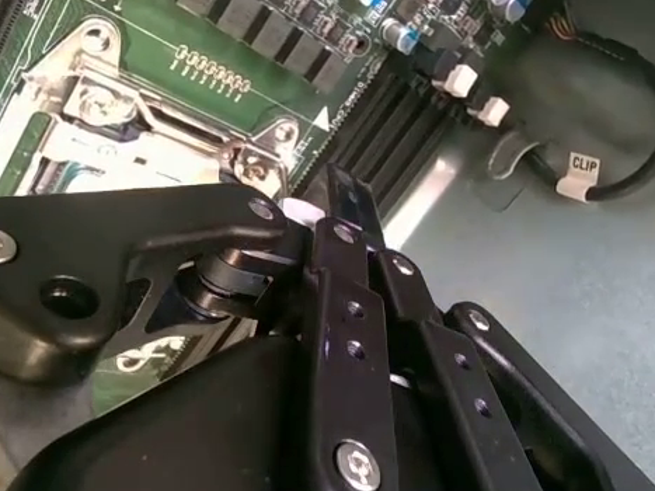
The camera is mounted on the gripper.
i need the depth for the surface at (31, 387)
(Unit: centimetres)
6.6 centimetres
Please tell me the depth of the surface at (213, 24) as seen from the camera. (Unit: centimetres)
12.4 centimetres
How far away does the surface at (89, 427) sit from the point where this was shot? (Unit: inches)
2.4 inches
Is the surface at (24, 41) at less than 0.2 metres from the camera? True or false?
true
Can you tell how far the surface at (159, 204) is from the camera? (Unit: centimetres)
9.4 centimetres
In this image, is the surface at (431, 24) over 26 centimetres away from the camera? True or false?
false
